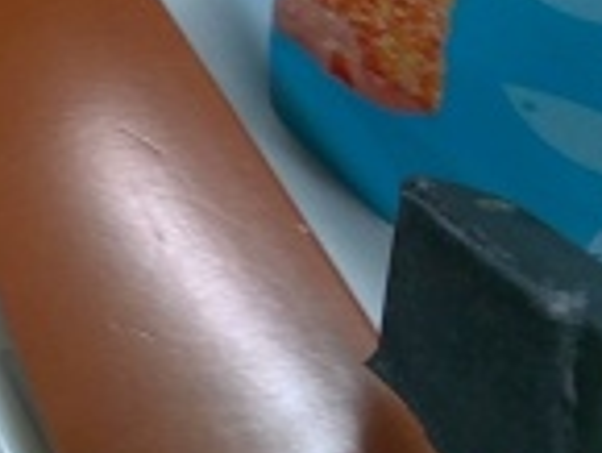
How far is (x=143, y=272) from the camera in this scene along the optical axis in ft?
0.456

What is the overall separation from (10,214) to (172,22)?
0.049 metres

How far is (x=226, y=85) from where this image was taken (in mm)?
227

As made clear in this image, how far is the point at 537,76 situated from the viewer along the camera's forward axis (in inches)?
6.13

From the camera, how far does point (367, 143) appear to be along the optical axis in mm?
196

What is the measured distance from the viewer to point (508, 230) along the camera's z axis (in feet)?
0.310

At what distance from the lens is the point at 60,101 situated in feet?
0.511

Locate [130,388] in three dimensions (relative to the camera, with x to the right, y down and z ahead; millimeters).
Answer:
(-25, 23, 129)

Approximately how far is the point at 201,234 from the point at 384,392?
0.139 ft

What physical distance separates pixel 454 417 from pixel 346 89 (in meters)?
0.106

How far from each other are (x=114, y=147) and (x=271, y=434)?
0.182 ft

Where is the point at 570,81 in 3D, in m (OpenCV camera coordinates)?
(0.040, -0.022, 0.153)

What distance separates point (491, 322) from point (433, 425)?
0.018 meters

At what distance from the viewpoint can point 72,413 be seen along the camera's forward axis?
0.126m

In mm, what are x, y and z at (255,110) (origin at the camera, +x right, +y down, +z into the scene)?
(-12, -28, 224)

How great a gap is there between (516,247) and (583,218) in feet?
0.290

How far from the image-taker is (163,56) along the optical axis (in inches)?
6.39

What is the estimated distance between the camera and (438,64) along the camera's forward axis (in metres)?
0.166
